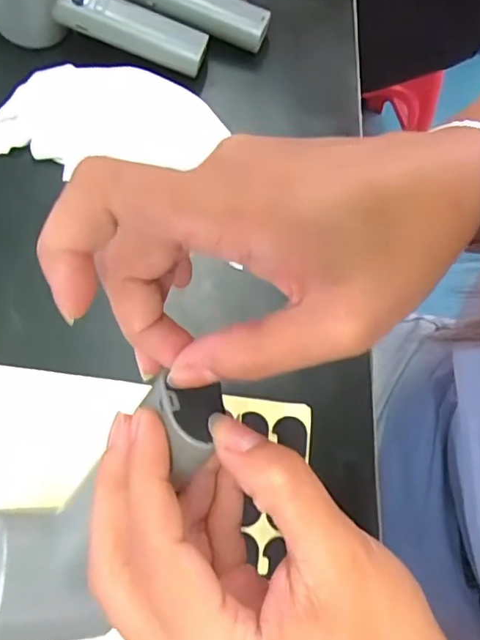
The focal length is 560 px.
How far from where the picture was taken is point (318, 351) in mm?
163

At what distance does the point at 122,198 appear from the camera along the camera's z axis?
0.136m

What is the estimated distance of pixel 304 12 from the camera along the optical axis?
0.461 metres

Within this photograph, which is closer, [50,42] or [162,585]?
[162,585]

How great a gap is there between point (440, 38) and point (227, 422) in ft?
2.440

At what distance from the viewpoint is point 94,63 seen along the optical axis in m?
0.395

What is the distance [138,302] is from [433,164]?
0.106 meters

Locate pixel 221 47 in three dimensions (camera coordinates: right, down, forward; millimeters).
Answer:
(-14, -208, 417)

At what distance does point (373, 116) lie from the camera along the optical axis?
1303 mm

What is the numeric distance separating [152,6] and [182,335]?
0.316 metres

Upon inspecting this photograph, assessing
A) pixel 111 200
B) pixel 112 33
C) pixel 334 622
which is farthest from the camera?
pixel 112 33

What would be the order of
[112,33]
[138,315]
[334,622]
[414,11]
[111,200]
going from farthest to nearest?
[414,11] → [112,33] → [138,315] → [334,622] → [111,200]

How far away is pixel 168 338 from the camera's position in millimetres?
182

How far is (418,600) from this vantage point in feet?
0.573

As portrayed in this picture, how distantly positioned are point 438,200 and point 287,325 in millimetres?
61

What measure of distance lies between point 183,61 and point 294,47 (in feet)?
0.363

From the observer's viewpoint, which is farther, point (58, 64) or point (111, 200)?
point (58, 64)

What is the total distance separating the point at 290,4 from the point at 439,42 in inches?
14.89

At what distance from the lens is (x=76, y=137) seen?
0.373 metres

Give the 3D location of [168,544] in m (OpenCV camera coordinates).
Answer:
(-0.020, 0.062, 0.155)

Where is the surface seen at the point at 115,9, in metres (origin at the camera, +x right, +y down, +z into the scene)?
(-0.087, -0.216, 0.379)

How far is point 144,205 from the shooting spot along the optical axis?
0.138 m
